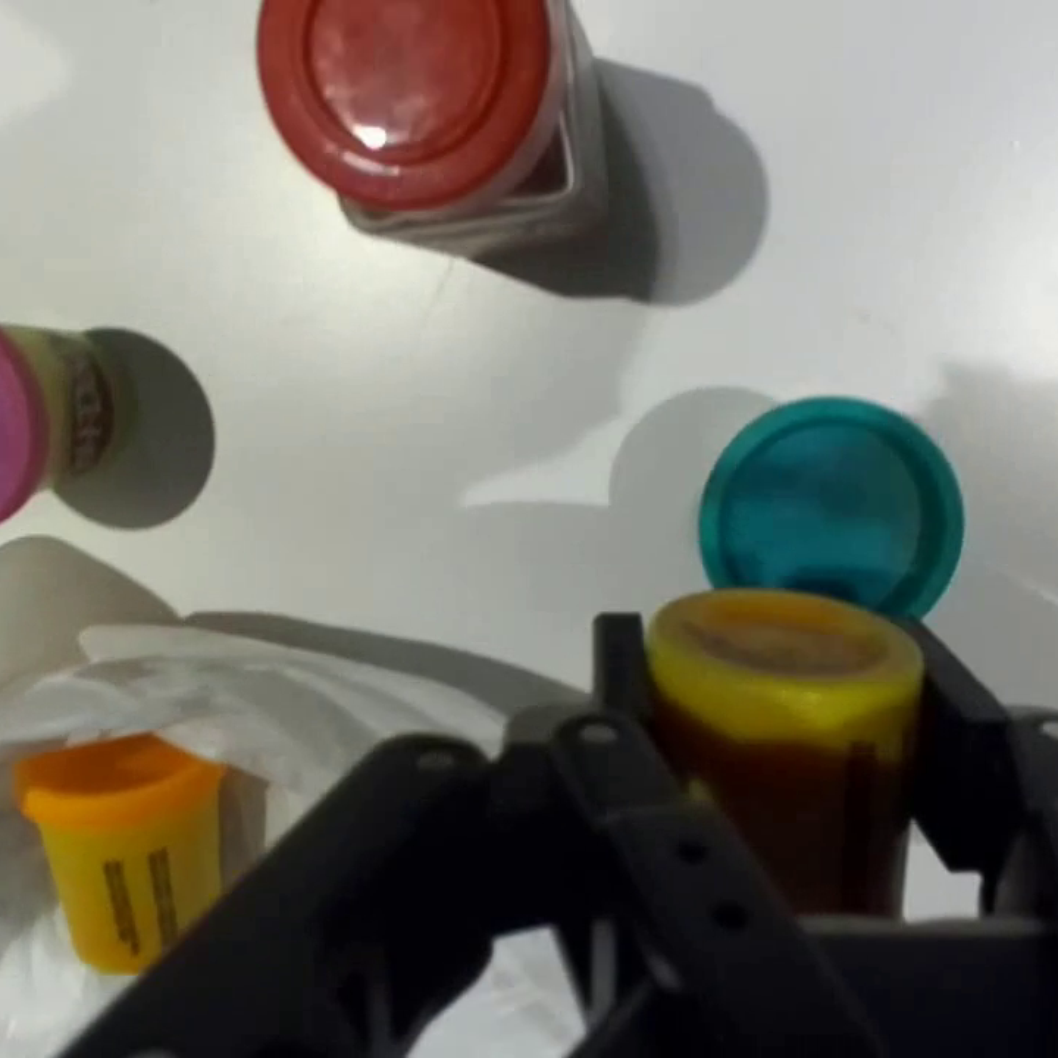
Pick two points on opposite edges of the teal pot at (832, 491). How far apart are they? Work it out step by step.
Real span ~ 4.9 cm
Edges: (708, 480), (964, 523)
Span in the image = sqrt((964 - 708)**2 + (523 - 480)**2) = 260 px
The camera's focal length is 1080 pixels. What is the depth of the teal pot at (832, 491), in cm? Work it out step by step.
Depth = focal length * real span / span in the image = 1080 * 4.9 / 260 = 20.4 cm
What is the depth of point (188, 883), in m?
0.275
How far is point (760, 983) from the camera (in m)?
0.079
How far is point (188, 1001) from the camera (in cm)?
8.4
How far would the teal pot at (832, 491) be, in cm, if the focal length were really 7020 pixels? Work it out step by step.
Depth = focal length * real span / span in the image = 7020 * 4.9 / 260 = 132.3 cm
